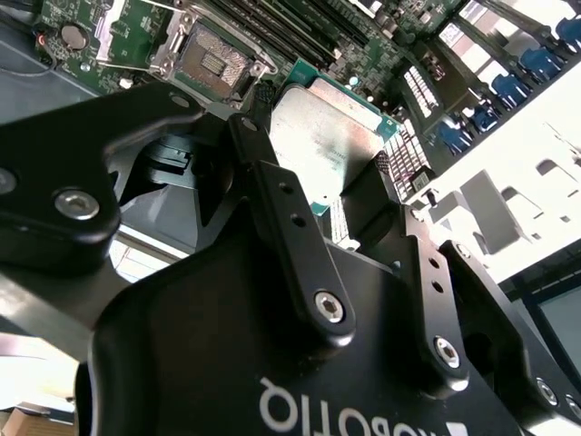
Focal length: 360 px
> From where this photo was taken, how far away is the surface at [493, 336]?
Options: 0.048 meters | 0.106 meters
0.106 meters
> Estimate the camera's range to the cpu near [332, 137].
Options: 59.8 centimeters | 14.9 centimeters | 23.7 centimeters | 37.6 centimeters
14.9 centimeters
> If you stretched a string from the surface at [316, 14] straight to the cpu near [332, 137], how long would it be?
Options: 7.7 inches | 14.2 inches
7.7 inches
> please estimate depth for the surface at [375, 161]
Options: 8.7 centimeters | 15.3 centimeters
15.3 centimeters
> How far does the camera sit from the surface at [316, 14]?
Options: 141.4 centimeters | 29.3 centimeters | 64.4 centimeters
29.3 centimeters
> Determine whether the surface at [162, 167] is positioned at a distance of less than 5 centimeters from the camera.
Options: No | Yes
No
